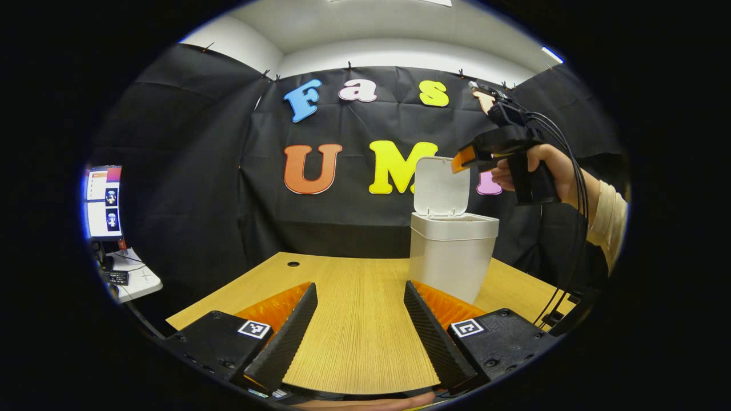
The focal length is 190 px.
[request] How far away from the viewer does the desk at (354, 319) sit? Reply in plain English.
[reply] It's roughly 35.5 cm from the lens.
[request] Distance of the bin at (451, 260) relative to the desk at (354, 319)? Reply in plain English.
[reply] Estimated: 26.8 cm.
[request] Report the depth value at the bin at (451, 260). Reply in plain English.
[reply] It's about 32.2 cm away.
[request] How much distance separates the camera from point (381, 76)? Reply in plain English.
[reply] Looks like 87.0 cm.
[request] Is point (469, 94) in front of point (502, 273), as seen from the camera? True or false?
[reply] false
